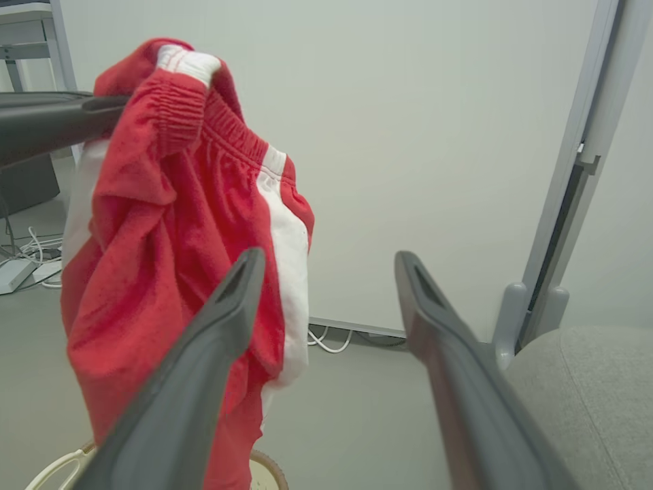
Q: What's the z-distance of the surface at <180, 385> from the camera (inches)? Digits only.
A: 2.6
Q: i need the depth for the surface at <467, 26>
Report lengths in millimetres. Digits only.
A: 503
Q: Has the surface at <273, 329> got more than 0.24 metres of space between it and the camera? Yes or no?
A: No.
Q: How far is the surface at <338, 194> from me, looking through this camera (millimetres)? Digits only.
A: 669
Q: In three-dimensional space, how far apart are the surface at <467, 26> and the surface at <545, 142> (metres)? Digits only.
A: 0.230
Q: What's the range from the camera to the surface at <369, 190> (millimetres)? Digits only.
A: 649
